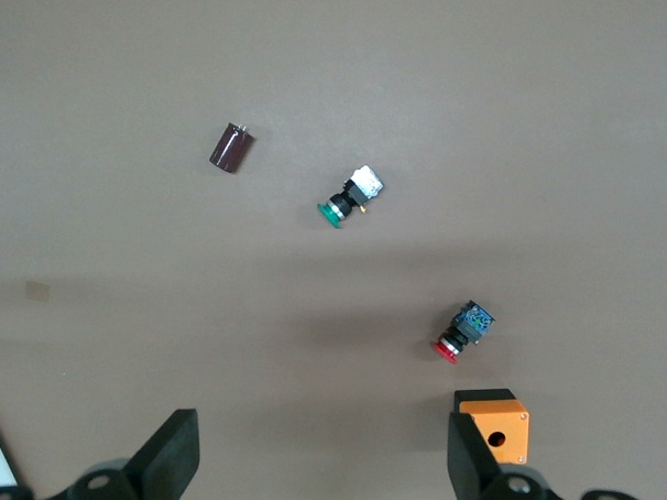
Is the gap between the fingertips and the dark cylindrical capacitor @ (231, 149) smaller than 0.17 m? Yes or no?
No
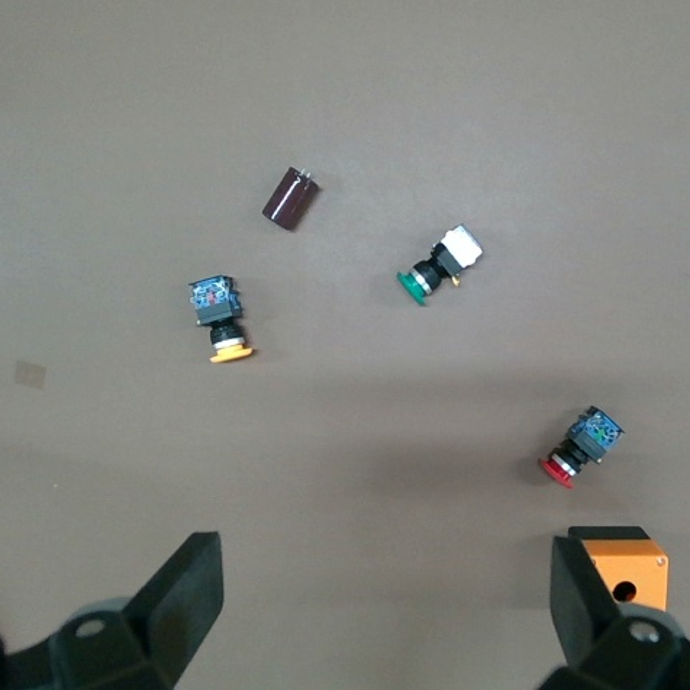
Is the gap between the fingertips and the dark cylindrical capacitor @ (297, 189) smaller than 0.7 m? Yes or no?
Yes
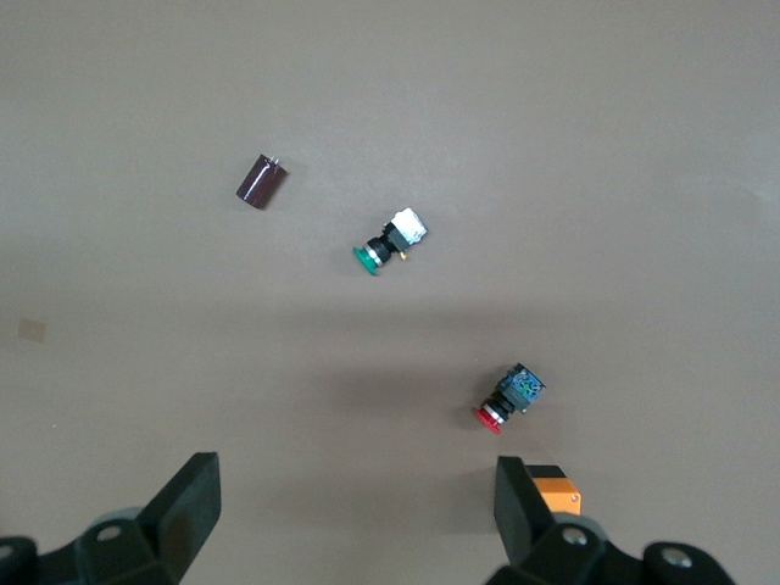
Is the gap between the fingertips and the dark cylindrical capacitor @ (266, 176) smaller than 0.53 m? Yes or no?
Yes
